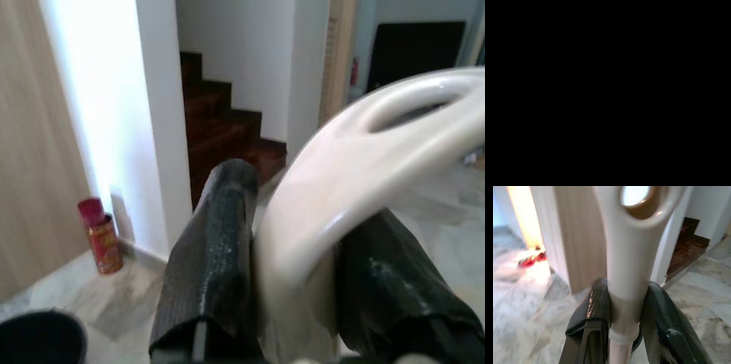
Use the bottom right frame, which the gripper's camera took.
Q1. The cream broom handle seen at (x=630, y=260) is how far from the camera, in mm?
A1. 63 millimetres

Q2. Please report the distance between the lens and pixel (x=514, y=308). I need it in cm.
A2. 110.2 centimetres

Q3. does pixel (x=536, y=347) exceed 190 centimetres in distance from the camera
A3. no

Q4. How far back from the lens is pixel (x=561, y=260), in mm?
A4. 1107 millimetres

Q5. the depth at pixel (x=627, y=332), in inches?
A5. 3.7 inches

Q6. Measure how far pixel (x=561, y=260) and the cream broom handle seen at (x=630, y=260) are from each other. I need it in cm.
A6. 112.0 centimetres

